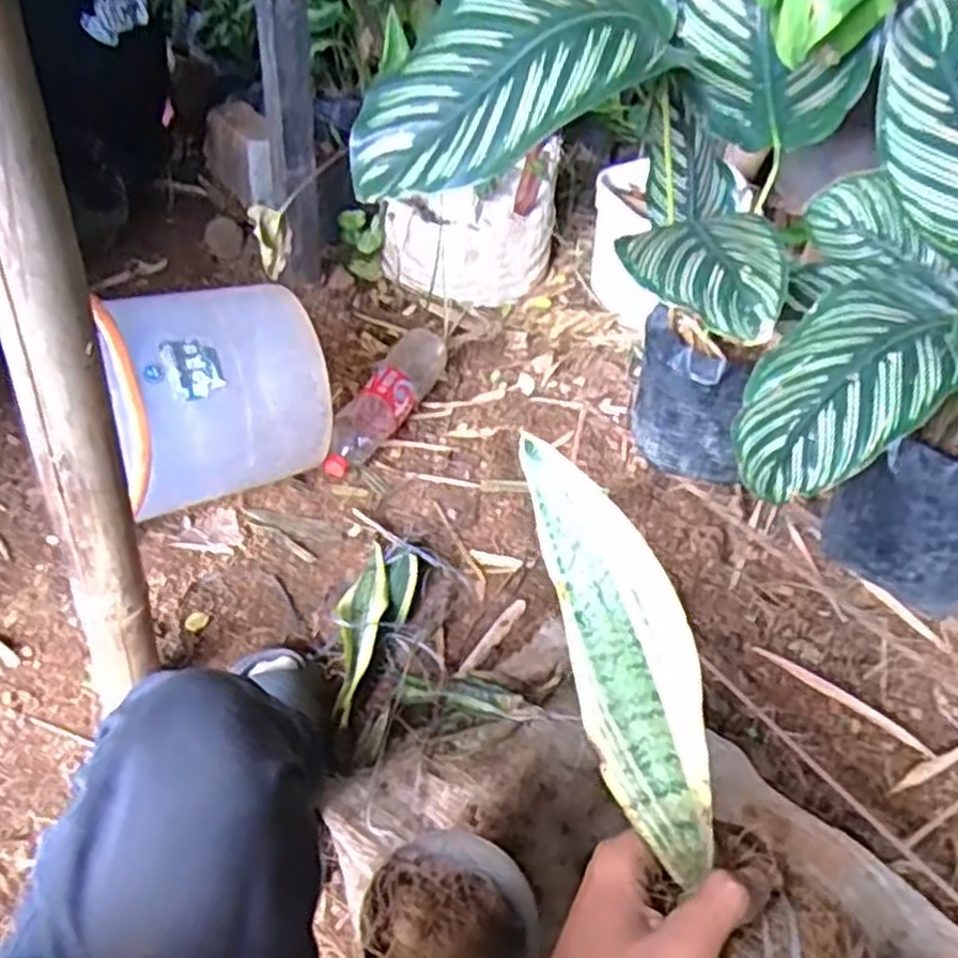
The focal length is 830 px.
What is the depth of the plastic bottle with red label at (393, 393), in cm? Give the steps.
Opposite edges: (439, 336), (324, 473)
Physical span ≈ 27.9 cm
Span in the image = √((439 - 324)² + (473 - 336)²) = 179 px
Depth = focal length · physical span / span in the image = 830 · 27.9 / 179 = 129.4 cm
